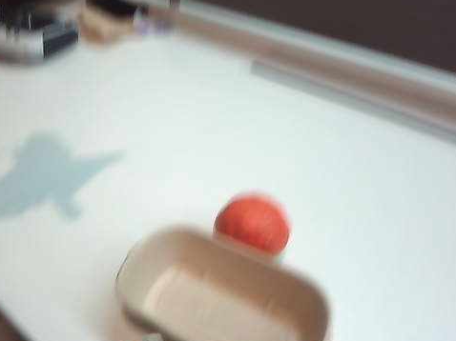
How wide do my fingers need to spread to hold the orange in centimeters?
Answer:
I'd estimate 6.9 cm.
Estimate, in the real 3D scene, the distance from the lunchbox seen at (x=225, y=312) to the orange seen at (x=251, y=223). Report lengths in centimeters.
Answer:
approx 9.0 cm
